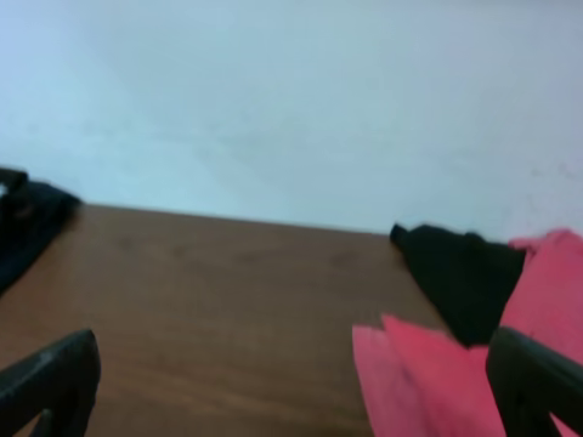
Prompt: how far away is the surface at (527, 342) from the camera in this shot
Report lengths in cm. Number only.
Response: 8.3

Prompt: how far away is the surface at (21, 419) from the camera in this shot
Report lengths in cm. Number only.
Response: 7.1

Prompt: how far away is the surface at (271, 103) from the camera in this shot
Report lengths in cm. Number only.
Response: 56.8

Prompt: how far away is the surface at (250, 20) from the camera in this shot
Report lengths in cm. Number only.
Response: 51.8

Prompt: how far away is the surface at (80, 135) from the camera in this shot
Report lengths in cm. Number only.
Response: 63.8

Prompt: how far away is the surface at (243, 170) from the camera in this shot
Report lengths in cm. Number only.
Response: 62.8

